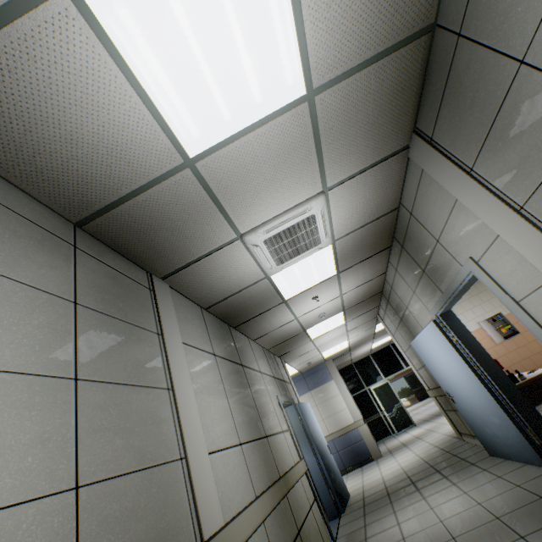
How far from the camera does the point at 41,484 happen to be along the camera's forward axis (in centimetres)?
107

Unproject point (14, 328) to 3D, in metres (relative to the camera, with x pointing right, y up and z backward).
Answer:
(-1.20, -0.27, -1.27)

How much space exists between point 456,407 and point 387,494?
209 cm

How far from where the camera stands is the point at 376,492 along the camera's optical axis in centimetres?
544

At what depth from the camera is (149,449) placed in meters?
1.66

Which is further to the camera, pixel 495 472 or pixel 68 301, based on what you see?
pixel 495 472

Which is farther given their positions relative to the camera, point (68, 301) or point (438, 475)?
point (438, 475)

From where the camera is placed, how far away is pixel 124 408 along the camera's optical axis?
1.64 meters

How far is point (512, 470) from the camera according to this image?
3.65 m

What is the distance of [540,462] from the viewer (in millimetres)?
3287

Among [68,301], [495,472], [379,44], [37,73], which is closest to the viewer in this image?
[37,73]

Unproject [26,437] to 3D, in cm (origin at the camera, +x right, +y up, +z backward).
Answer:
(-100, -68, -111)

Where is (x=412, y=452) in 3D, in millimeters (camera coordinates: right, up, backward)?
(3742, -4792, -7148)

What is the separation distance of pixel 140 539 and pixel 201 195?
7.10ft

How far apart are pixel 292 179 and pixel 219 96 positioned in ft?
3.24

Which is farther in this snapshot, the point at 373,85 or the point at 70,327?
the point at 373,85

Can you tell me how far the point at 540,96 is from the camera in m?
1.55

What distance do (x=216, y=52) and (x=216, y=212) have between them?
1.19 m

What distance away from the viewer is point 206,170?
210cm

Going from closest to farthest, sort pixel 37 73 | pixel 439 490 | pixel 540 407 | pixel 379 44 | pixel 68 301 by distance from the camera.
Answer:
pixel 37 73, pixel 68 301, pixel 379 44, pixel 439 490, pixel 540 407

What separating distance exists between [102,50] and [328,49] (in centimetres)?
133

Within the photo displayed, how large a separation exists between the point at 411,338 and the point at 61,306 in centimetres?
631

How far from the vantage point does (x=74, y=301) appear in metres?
1.69
